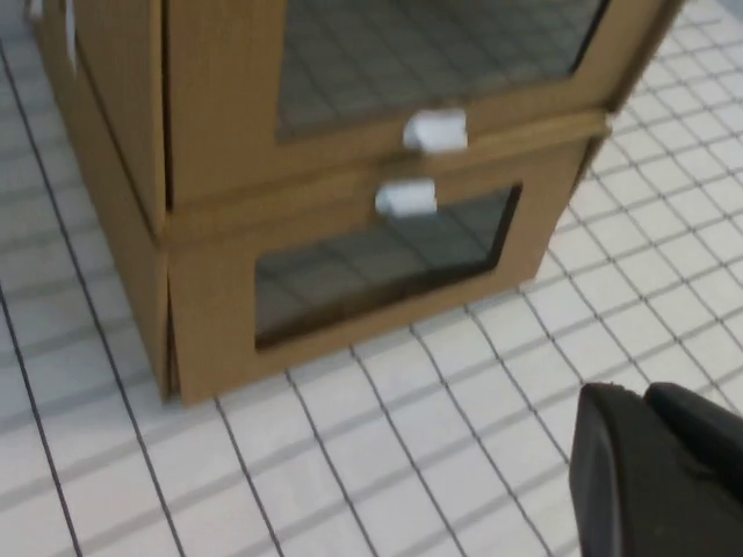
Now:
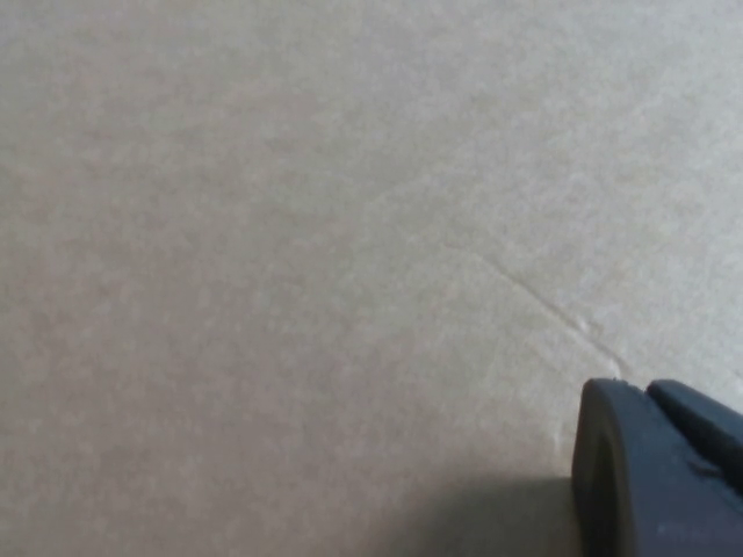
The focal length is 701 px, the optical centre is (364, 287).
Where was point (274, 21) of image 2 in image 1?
out of view
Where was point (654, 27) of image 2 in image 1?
out of view
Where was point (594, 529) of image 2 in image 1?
on the gripper
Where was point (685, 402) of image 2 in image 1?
on the gripper
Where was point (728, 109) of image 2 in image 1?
out of view
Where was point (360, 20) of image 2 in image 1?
out of view
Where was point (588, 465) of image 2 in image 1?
on the gripper
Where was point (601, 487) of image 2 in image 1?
on the gripper
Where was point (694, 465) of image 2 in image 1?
on the gripper
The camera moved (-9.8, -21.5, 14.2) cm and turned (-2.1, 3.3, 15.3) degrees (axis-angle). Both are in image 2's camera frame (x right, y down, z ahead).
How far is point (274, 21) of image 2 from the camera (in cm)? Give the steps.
Same point in image 1: out of view, so can't triangulate
Estimated depth ≈ 21.6 cm
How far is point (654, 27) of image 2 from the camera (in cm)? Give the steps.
Same point in image 1: out of view, so can't triangulate
Estimated depth ≈ 22.8 cm
